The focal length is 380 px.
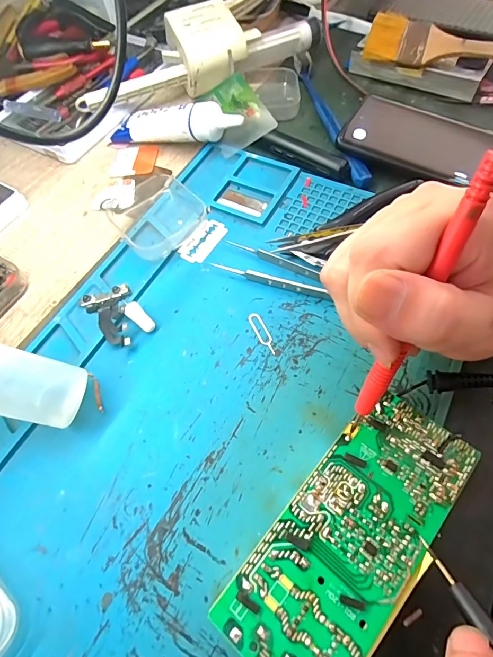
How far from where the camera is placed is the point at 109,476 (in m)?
0.210

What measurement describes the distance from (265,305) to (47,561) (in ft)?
0.617

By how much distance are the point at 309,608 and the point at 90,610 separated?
4.14 inches

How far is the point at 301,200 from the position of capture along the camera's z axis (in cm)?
30.5

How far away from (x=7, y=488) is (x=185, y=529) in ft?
0.334

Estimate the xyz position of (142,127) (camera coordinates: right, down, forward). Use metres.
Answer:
(-0.094, -0.182, 0.344)

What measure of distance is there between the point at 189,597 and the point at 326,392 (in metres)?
0.125

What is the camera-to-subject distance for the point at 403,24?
359mm

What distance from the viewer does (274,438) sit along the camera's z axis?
0.707ft

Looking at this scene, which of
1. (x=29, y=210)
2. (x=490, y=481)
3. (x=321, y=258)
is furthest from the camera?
(x=29, y=210)

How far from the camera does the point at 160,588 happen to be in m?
0.184

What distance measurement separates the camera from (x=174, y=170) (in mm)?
337

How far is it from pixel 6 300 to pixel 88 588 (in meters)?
0.198

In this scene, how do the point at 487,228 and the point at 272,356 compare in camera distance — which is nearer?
the point at 487,228

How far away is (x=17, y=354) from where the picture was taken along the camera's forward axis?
20.5 centimetres

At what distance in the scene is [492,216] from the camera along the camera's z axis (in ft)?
0.432

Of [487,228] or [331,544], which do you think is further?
[331,544]

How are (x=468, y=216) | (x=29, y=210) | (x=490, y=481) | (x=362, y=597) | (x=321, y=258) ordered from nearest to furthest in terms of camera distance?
(x=468, y=216), (x=362, y=597), (x=490, y=481), (x=321, y=258), (x=29, y=210)

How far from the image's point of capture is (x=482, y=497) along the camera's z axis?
196mm

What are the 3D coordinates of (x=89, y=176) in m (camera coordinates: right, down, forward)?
(-0.141, -0.137, 0.341)

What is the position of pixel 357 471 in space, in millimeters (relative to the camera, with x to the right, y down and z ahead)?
(53, 69, 183)

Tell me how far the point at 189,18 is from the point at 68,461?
0.391 m

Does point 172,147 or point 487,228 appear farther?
point 172,147
